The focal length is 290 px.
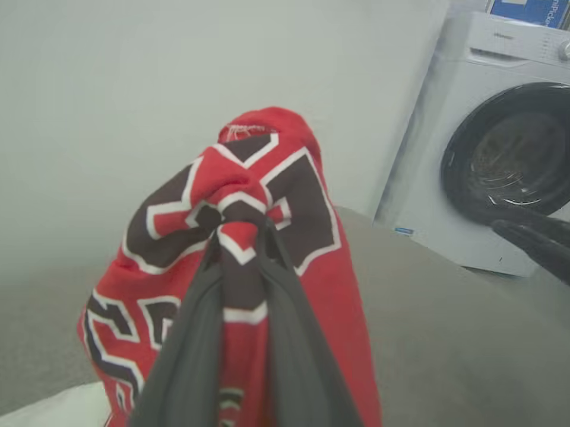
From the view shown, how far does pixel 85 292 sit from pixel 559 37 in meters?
1.289

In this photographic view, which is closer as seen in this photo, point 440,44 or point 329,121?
point 329,121

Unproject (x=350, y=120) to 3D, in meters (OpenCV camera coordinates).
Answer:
(0.180, -0.261, 0.826)

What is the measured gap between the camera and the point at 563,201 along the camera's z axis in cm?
100.7

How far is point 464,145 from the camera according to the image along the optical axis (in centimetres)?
110.0

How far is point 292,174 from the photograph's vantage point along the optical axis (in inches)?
4.15

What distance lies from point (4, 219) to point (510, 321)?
0.777 meters

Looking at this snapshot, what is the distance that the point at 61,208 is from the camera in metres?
0.450

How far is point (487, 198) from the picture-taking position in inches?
44.09

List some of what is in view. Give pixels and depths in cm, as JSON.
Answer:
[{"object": "white washing machine", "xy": [518, 147], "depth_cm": 103.0}]

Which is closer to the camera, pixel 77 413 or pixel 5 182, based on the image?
pixel 77 413

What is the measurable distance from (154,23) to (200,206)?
48.2 centimetres

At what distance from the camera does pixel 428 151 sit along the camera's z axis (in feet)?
3.775

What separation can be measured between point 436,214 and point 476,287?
0.786 metres

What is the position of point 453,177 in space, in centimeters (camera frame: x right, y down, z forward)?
(62.2, -13.5, 114.0)

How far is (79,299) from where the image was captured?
0.306 meters

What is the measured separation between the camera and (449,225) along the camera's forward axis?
1201mm

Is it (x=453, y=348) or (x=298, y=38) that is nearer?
(x=453, y=348)
